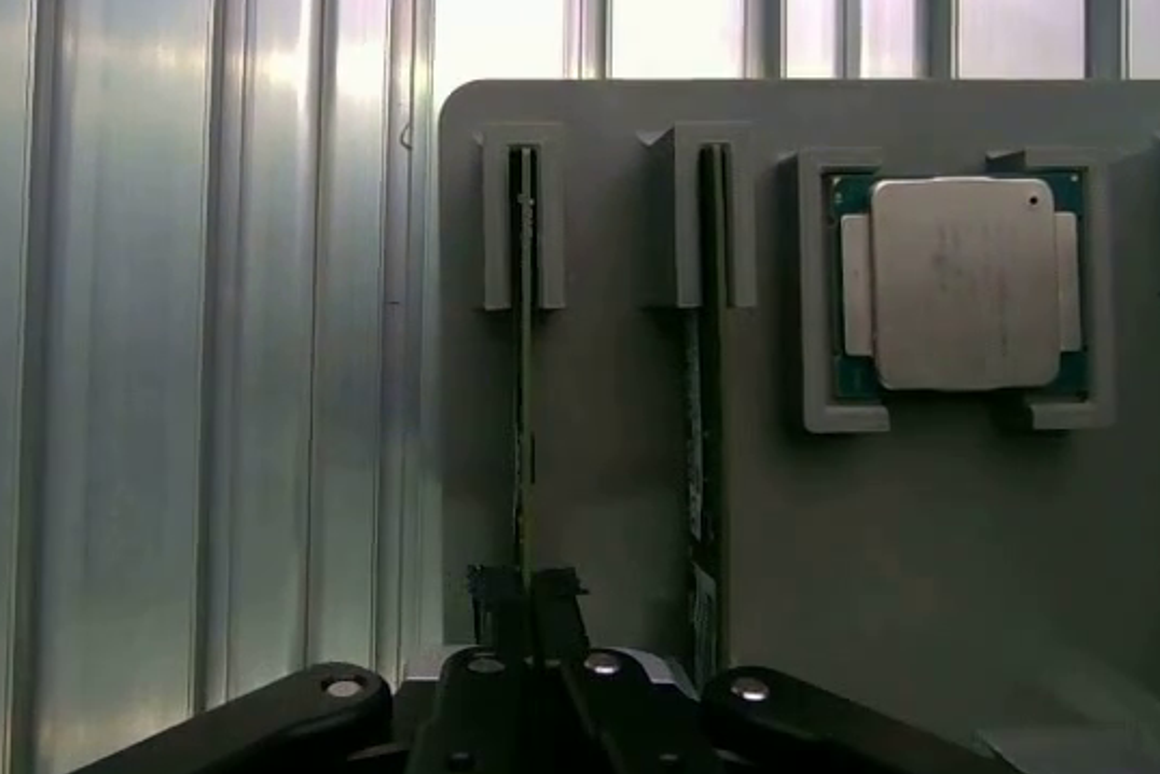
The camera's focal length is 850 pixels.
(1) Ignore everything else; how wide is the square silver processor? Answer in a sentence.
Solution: I'd put it at 0.038 m.
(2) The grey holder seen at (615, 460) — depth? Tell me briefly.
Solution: Somewhere near 0.180 m.
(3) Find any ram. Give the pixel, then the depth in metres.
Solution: (525, 335), 0.162 m
